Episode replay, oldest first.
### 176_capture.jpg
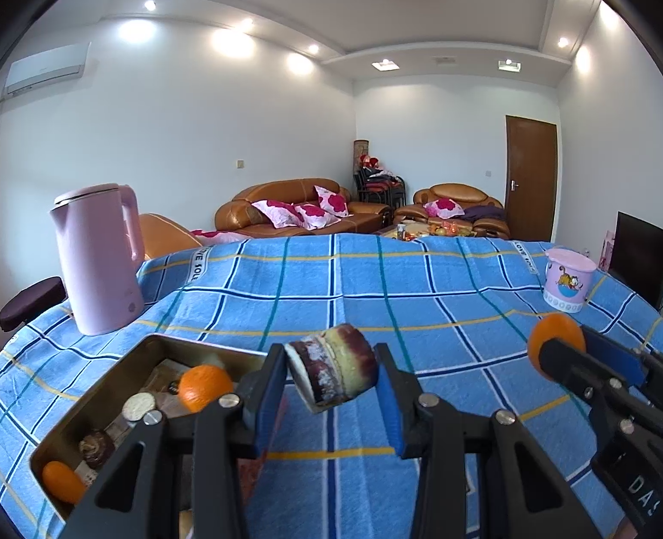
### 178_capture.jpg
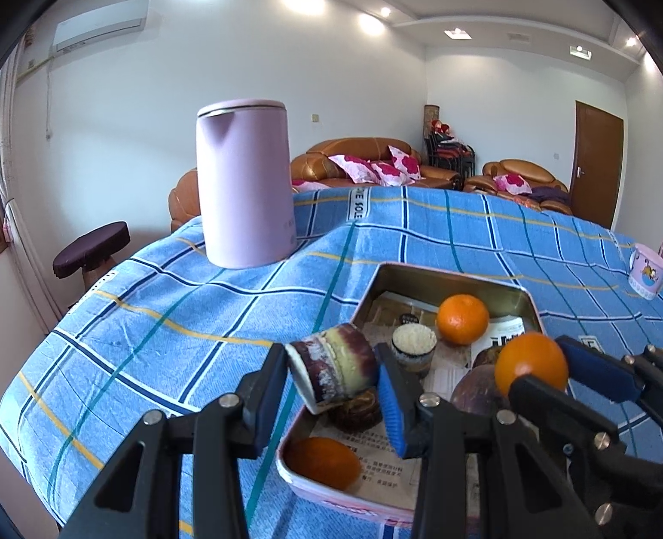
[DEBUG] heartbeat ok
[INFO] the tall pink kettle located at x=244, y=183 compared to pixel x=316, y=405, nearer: pixel x=316, y=405
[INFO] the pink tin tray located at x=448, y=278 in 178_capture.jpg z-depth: 0.23 meters
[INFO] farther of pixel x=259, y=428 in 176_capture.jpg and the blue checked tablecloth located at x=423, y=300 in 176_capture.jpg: the blue checked tablecloth located at x=423, y=300 in 176_capture.jpg
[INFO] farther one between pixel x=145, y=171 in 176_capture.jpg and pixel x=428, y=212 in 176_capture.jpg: pixel x=428, y=212 in 176_capture.jpg
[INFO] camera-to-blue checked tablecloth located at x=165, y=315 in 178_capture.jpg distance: 0.23 meters
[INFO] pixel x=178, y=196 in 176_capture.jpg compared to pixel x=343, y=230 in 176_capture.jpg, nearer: pixel x=178, y=196 in 176_capture.jpg
